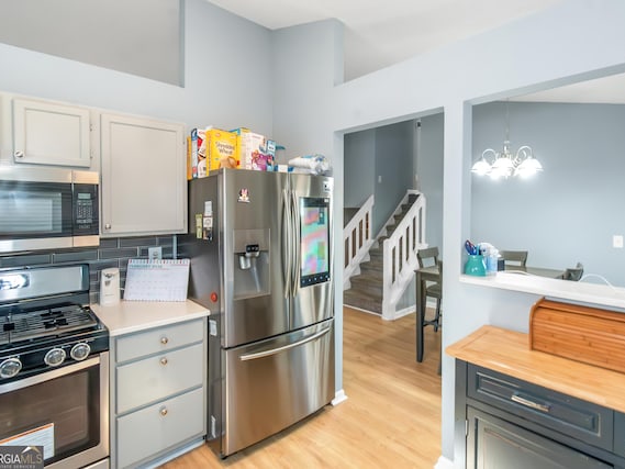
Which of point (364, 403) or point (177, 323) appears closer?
point (177, 323)

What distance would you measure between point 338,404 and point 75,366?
6.06 ft

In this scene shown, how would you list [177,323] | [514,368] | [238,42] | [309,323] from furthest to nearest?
[238,42]
[309,323]
[177,323]
[514,368]

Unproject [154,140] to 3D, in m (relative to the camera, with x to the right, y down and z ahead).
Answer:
(-1.02, -0.61, 2.25)

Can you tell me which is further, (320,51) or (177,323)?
(320,51)

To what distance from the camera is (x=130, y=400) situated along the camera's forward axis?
76.4 inches

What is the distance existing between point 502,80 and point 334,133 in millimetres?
1268

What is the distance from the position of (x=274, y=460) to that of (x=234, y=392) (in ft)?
1.64

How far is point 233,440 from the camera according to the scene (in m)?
2.12

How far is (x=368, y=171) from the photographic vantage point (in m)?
6.08

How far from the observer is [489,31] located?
1.79m

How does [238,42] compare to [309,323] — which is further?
[238,42]

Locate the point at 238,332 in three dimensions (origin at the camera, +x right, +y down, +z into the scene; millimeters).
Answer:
(-448, 599, 2118)

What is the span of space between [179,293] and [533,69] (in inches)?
97.3

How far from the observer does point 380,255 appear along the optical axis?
571cm

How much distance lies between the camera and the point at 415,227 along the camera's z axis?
5181mm

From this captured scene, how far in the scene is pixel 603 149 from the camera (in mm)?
3669

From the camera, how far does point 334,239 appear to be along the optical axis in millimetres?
2737

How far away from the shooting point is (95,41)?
267cm

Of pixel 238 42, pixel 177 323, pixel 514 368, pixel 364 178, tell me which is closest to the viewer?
pixel 514 368

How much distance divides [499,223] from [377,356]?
254 centimetres

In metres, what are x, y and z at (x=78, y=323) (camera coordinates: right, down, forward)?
(-1.26, 0.48, 1.89)

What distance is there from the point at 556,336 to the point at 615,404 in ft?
1.23
